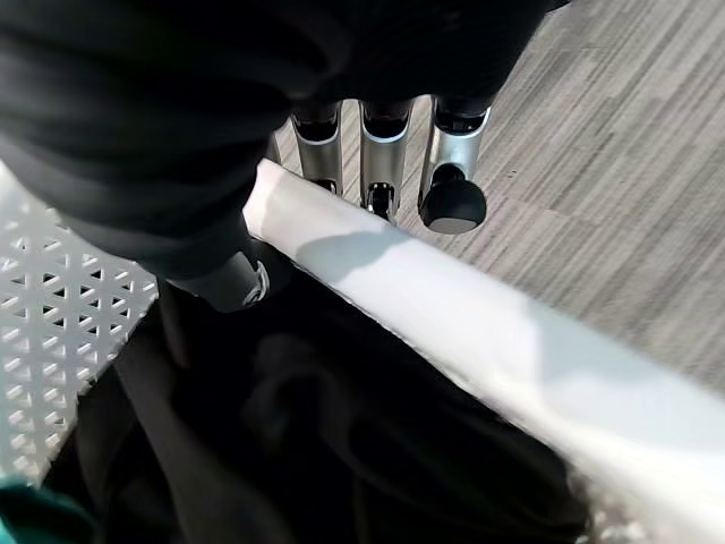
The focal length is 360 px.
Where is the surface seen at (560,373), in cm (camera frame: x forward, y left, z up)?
(7.4, -4.4, -1.7)

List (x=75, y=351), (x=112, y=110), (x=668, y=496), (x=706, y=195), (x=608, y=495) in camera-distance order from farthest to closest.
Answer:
(x=706, y=195) → (x=75, y=351) → (x=608, y=495) → (x=668, y=496) → (x=112, y=110)

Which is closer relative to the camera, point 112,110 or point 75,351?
point 112,110

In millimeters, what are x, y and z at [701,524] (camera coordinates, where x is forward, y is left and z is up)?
(65, -67, -44)

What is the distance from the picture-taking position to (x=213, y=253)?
0.078 m

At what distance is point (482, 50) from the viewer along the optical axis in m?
0.065

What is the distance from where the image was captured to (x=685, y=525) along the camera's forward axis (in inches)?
2.69

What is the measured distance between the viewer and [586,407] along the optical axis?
0.071 meters

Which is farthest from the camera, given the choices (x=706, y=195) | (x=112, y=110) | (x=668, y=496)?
(x=706, y=195)

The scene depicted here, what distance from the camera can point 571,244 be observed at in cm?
81.1

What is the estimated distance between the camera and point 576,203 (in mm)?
840

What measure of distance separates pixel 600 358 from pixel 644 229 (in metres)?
0.874

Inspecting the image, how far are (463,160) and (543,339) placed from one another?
0.220 ft

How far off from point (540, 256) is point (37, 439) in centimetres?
91.9

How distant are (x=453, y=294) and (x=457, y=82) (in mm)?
46

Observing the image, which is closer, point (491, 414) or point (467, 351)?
point (467, 351)

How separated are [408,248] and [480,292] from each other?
0.86 inches

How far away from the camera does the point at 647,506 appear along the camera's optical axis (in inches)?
2.85

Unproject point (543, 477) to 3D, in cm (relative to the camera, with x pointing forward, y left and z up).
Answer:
(10.9, -6.0, -5.7)

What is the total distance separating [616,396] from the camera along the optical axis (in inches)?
2.75

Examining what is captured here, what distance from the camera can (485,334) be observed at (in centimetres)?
8.2

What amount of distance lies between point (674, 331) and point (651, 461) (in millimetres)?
779
